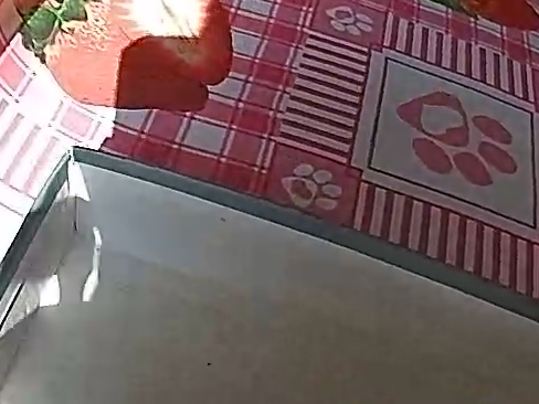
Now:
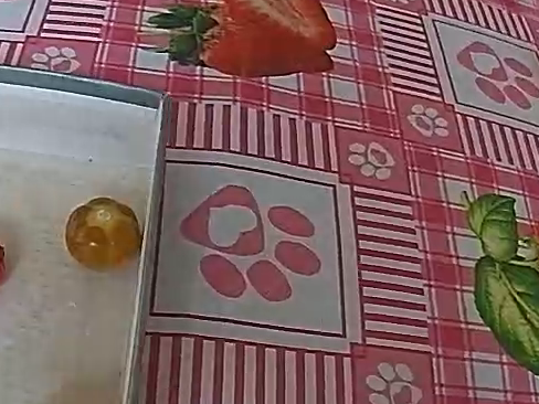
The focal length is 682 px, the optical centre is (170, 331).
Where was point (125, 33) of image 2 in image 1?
out of view
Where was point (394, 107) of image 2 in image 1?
out of view
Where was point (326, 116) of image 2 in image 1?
out of view
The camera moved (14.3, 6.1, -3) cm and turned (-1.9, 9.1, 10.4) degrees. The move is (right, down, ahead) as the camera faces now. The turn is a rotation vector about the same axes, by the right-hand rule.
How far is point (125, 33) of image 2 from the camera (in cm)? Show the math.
Match in image 1: out of view, so can't triangulate
Depth by eye: about 26.2 cm
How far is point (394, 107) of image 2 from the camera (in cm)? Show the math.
Match in image 1: out of view, so can't triangulate
Depth by eye: about 26.3 cm
